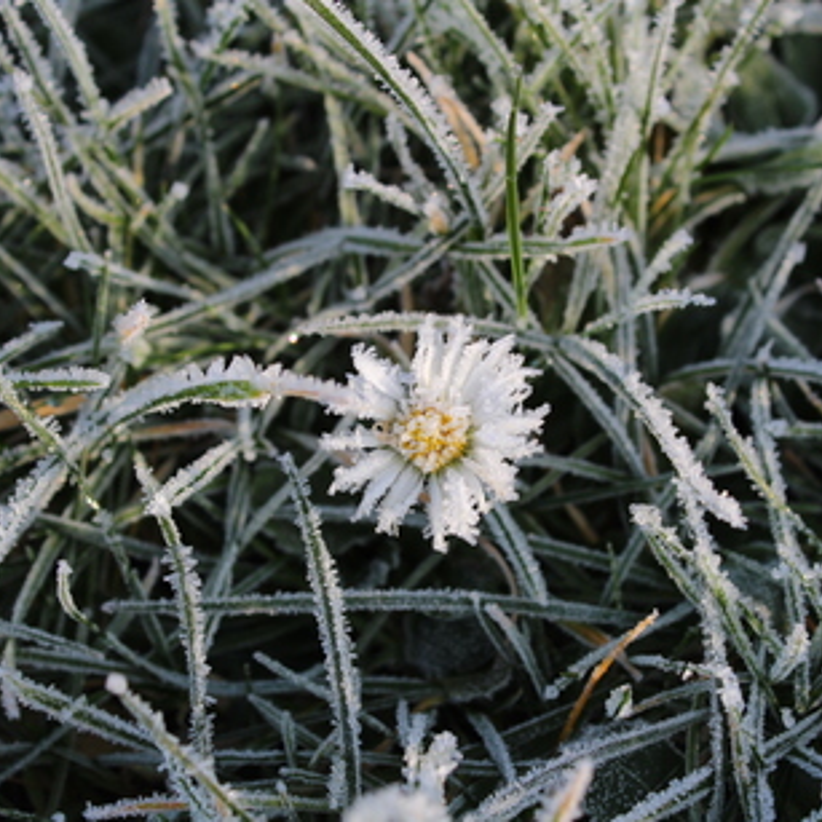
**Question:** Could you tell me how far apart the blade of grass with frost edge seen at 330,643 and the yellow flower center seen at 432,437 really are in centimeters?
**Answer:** 2.3

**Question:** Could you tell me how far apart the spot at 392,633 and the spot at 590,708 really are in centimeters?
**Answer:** 2.7

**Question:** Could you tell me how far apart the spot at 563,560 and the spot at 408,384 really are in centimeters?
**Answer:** 3.4

